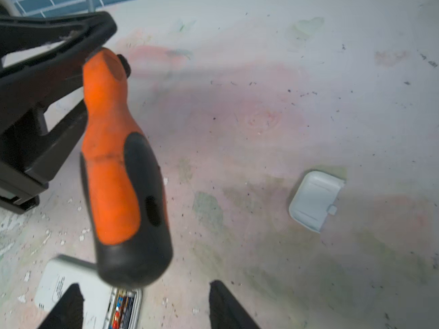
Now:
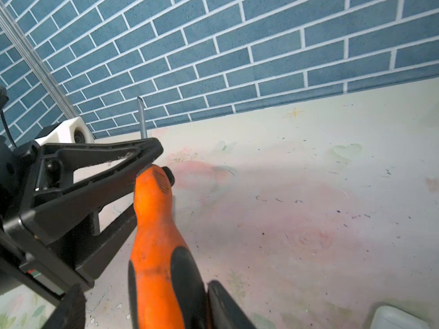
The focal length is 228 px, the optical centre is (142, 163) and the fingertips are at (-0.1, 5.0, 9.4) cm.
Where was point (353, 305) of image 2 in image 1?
[287, 174]
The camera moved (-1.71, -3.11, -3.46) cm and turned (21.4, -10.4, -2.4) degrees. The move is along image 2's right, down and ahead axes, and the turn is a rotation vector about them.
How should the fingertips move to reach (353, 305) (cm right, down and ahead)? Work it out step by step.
In image 1: (287, 174)
Lens distortion: small, but non-square pixels can throw off triangulation
Depth ≈ 23.0 cm
Right of the camera ≈ 21.4 cm
Down from the camera ≈ 13.4 cm
Offset = (right, down, depth) - fingertips = (21.4, 13.4, 23.0) - (-0.1, 5.0, 9.4) = (21.5, 8.4, 13.6) cm
Would closing now pinch that exact spot? no
